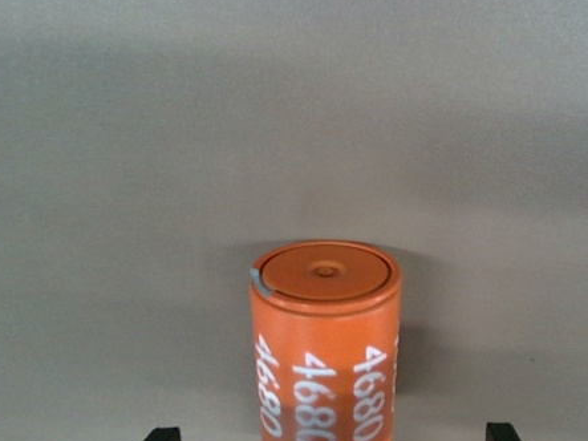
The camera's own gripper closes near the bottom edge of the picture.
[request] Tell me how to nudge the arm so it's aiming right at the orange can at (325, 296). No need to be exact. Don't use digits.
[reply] Left: zero centimetres, up: five centimetres.
